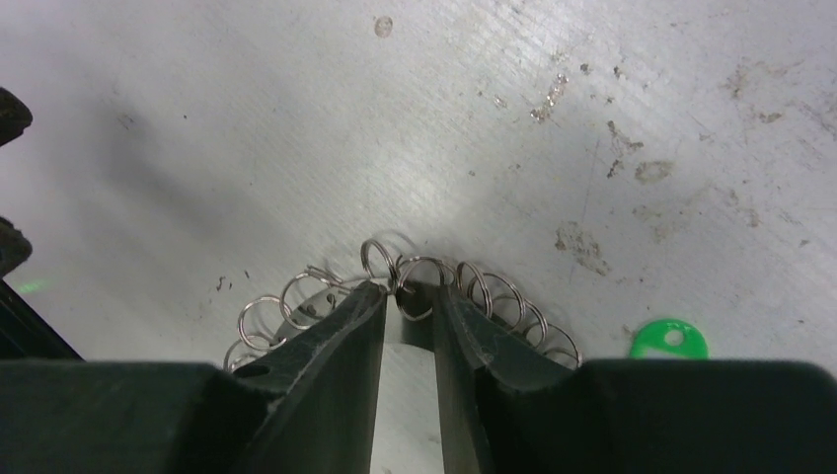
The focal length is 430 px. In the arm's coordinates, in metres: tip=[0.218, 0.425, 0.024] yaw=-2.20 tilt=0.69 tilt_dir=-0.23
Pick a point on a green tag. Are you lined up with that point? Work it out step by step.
Green tag: pixel (669, 338)
Going straight down, the gripper lands at: (419, 274)
Offset right in the image ≈ 0.087 m
Offset up in the image ≈ -0.013 m
Image right, in the arm's axes = (cos(yaw), sin(yaw)) = (cos(-2.20), sin(-2.20)) = (-0.589, -0.808)
Image up, in the arm's axes = (-sin(yaw), cos(yaw)) = (0.808, -0.589)
Move = offset right × image right + offset up × image up = 0.087 × (-0.589, -0.808) + (-0.013) × (0.808, -0.589) = (-0.062, -0.063) m
Target = tip + move = (0.218, 0.425) + (-0.062, -0.063) = (0.156, 0.362) m
Length of the move = √((-0.062)² + (-0.063)²) = 0.088 m
Lined up (within 0.02 m)? 0.088 ≥ 0.02, so no
